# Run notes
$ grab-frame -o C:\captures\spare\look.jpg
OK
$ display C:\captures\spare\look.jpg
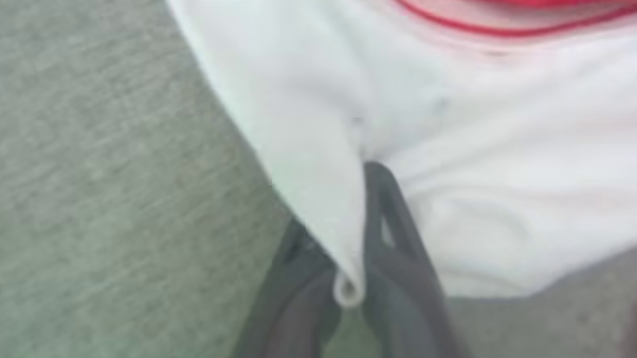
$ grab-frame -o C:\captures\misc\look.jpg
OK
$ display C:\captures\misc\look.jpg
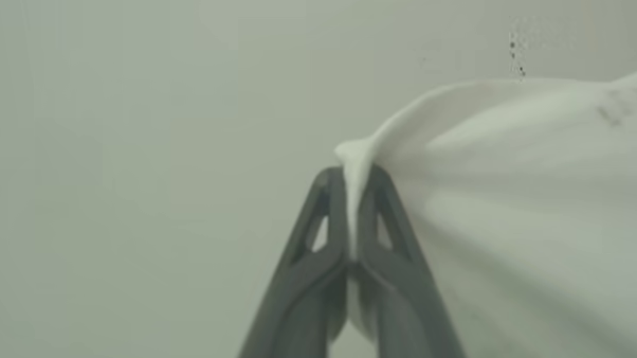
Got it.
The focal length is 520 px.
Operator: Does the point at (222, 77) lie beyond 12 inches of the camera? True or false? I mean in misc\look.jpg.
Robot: true
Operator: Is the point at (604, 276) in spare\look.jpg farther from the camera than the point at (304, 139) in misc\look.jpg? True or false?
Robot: false
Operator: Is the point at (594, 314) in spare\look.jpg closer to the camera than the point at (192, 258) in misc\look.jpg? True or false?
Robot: true
